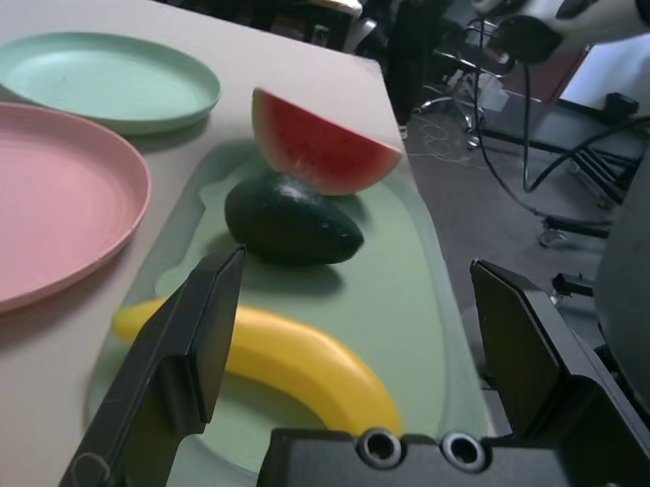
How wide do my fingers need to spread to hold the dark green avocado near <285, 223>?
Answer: Approximately 0.056 meters.
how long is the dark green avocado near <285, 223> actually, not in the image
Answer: I make the dark green avocado near <285, 223> about 0.081 meters.
